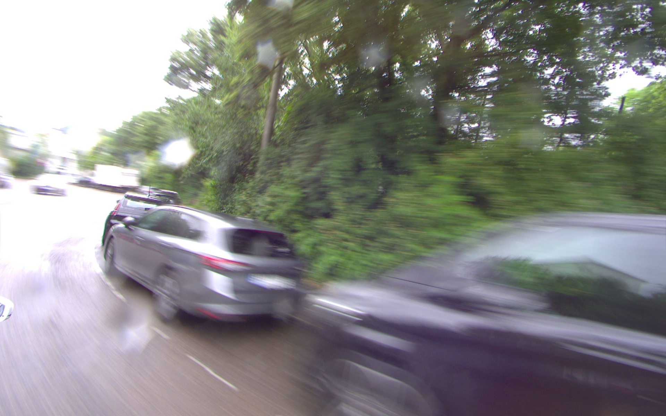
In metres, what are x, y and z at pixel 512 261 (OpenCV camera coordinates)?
(1.13, 0.27, 2.17)

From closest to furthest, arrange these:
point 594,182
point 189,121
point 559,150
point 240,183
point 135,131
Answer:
point 559,150, point 594,182, point 240,183, point 189,121, point 135,131

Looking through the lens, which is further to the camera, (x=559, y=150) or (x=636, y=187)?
(x=636, y=187)

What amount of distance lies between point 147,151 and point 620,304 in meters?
66.3

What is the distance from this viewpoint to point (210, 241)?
170 inches

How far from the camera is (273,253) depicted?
445cm

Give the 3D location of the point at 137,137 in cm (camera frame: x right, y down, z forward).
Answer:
(-3816, -1497, 6625)

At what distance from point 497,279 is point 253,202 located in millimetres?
9792

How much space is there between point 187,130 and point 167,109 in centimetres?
294

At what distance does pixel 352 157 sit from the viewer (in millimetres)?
8230

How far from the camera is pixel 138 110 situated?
69.9 m

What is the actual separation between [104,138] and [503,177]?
8926 centimetres

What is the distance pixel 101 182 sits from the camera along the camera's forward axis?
48320 millimetres

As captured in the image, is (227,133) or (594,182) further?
(227,133)

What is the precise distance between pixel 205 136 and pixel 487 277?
12.5 meters

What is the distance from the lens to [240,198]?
35.6 feet

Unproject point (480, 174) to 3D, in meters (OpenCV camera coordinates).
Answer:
(2.68, -0.76, 6.29)

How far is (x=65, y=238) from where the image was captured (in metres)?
9.05

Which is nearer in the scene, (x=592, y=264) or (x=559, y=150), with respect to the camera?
(x=592, y=264)

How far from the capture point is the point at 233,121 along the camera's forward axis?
1229 centimetres

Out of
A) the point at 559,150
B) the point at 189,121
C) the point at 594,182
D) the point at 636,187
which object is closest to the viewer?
the point at 559,150

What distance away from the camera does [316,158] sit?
893 cm

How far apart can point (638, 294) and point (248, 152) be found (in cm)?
1180
